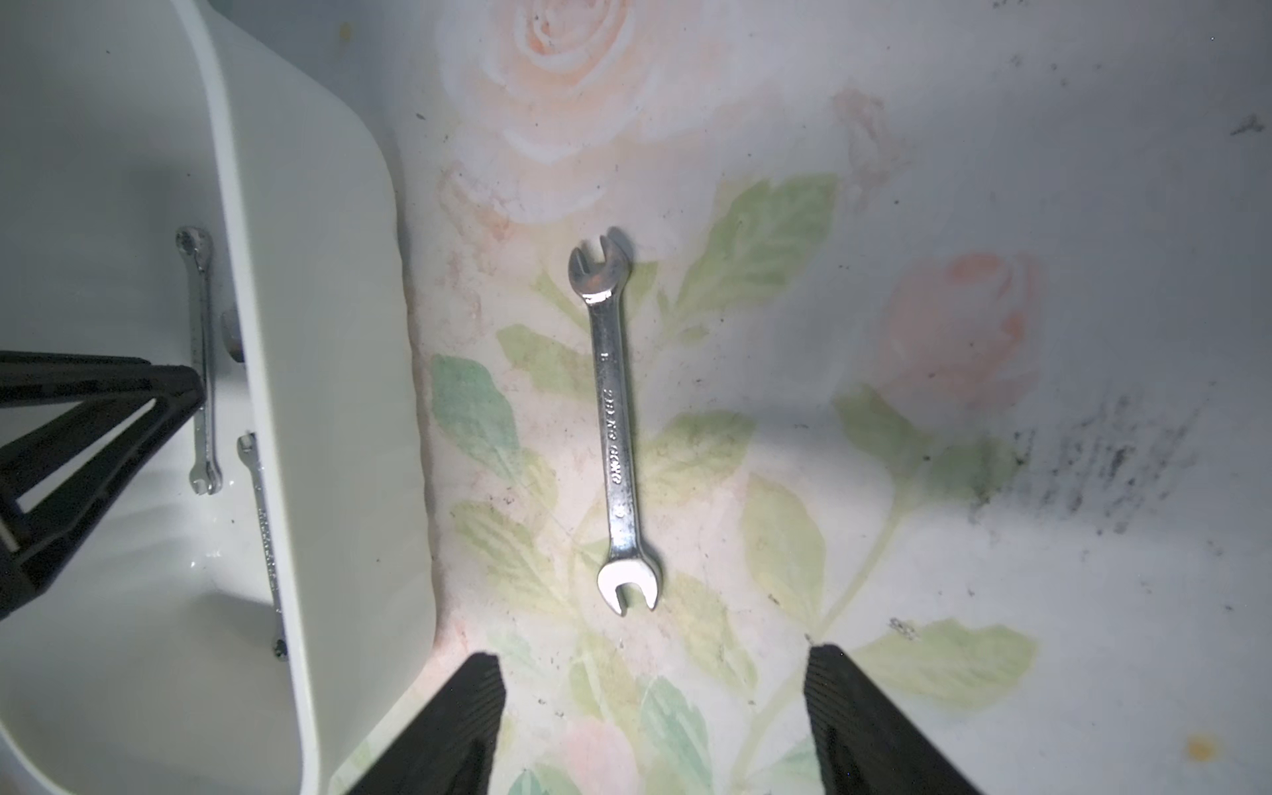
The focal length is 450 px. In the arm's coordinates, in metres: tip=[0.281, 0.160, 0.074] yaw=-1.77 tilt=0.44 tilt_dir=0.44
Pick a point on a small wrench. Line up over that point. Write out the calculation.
Small wrench: pixel (598, 283)
Going straight down, the gripper lands at: (689, 539)
Gap right in the picture ≈ -0.030 m
Gap up in the picture ≈ 0.082 m
Picture right, in the arm's axes = (cos(yaw), sin(yaw)) = (cos(-1.77), sin(-1.77)) = (-0.198, -0.980)
Picture up, in the arm's axes = (-sin(yaw), cos(yaw)) = (0.980, -0.198)
Move = gap right * picture right + gap up * picture up = -0.030 * (-0.198, -0.980) + 0.082 * (0.980, -0.198) = (0.086, 0.013) m
New position = tip + move = (0.281, 0.160) + (0.086, 0.013) = (0.367, 0.173) m
Distance to move = sqrt(0.086^2 + 0.013^2) = 0.087 m
Lined up before the move (within 0.02 m)? 0.087 >= 0.02, so no
